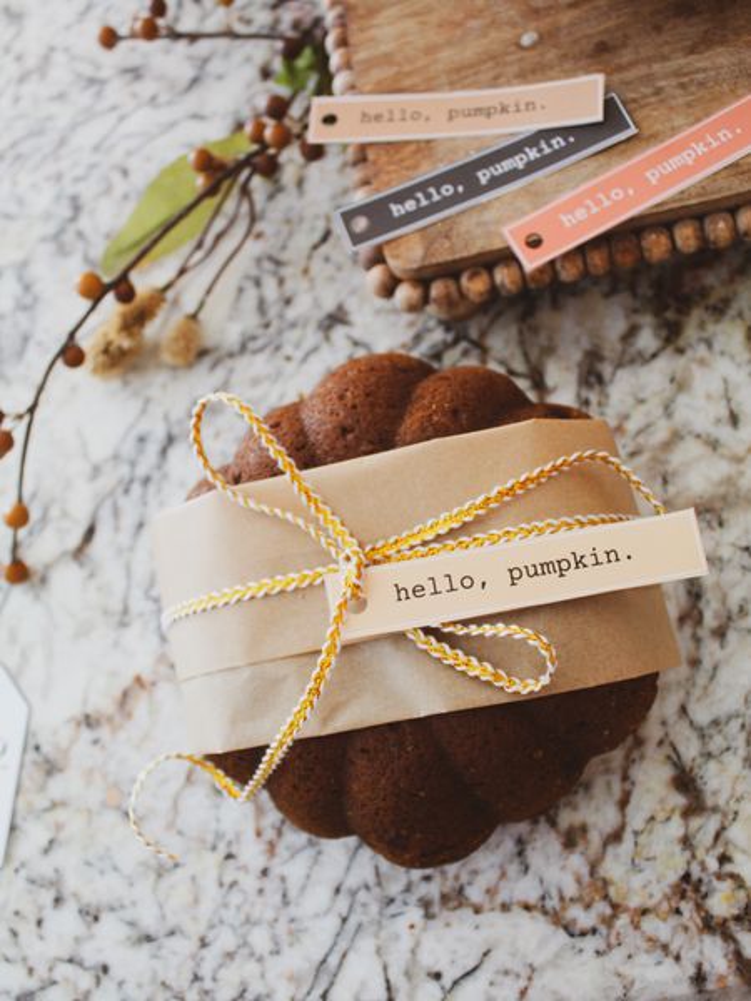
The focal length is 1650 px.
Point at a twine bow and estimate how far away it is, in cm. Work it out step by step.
Position in the image: (354, 573)
Endpoints: (134, 788), (624, 467)
Span in pixels = √((624 - 134)² + (788 - 467)²) = 586 px
Actual span ≈ 16.2 cm
Distance = focal length × actual span / span in pixels = 1650 × 16.2 / 586 = 45.6 cm
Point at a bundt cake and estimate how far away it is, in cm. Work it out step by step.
Position in the image: (449, 749)
Endpoints: (379, 354), (454, 860)
Span in pixels = √((454 - 379)² + (860 - 354)²) = 512 px
Actual span ≈ 14.7 cm
Distance = focal length × actual span / span in pixels = 1650 × 14.7 / 512 = 47.4 cm
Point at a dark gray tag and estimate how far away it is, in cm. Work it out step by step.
Position in the image: (479, 177)
Endpoints: (342, 231), (630, 117)
Span in pixels = √((630 - 342)² + (231 - 117)²) = 310 px
Actual span ≈ 9.7 cm
Distance = focal length × actual span / span in pixels = 1650 × 9.7 / 310 = 51.6 cm
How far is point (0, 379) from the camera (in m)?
0.597
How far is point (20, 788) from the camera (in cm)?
55.0
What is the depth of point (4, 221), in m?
0.616
